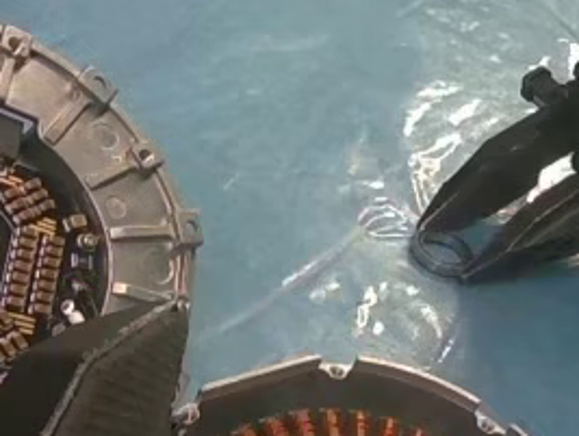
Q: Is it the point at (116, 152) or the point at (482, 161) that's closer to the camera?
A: The point at (116, 152)
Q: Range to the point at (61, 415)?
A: 72 mm
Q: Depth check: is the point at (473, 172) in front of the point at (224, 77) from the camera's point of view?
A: Yes
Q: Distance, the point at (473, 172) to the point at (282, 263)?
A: 76 mm
